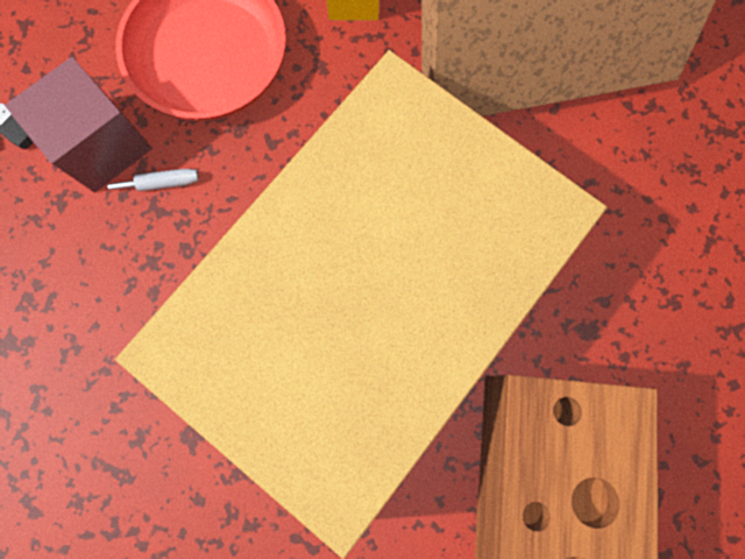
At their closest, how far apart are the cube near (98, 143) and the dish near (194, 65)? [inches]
0.5
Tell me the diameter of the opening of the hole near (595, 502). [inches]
0.9
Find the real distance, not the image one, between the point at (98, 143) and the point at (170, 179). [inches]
1.7
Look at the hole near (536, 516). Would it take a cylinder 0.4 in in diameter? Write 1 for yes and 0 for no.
1
